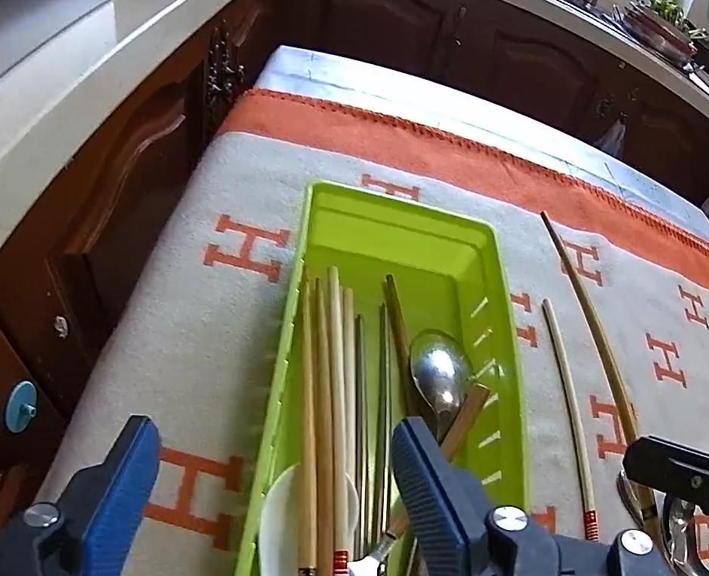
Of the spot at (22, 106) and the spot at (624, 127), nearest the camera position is the spot at (22, 106).
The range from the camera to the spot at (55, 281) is 26.2 cm.
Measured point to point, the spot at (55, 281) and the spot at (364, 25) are 77.1 cm apart.
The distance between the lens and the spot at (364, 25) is 79.8 cm.
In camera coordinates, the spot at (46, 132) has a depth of 17.7 cm.
